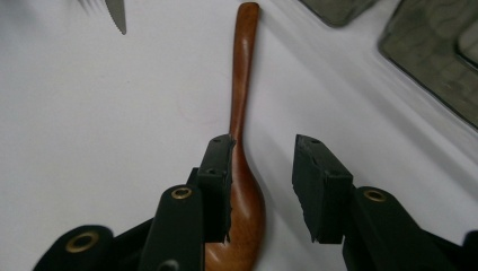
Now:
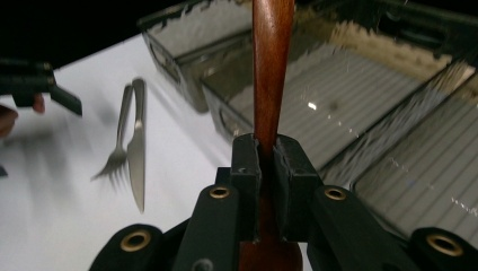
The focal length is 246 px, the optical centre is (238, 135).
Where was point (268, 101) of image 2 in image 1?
moved
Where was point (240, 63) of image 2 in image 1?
out of view
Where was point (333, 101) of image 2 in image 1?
out of view
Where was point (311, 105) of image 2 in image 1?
out of view
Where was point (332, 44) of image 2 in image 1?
out of view
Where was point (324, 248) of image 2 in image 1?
on the gripper
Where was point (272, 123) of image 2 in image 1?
moved
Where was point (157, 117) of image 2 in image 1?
out of view
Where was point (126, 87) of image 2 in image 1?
out of view
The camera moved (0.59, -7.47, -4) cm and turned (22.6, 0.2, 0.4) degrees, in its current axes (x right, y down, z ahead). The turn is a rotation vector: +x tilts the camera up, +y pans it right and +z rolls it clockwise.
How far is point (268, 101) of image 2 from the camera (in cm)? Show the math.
Same point in image 1: it moved, so can't triangulate
Estimated depth ~ 8.8 cm
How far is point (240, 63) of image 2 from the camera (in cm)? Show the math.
Same point in image 1: out of view, so can't triangulate
Estimated depth ~ 27.1 cm
